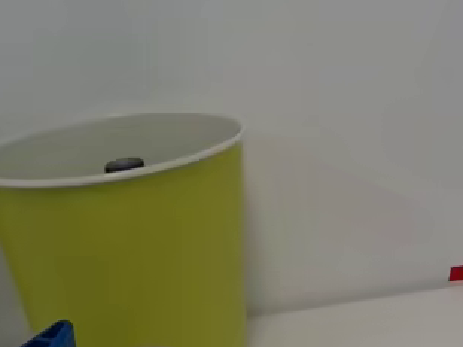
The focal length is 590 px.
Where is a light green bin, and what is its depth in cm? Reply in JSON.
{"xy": [115, 279], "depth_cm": 38.6}
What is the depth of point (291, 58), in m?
0.540
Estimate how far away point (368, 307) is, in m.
0.615
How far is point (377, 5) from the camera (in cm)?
53.7
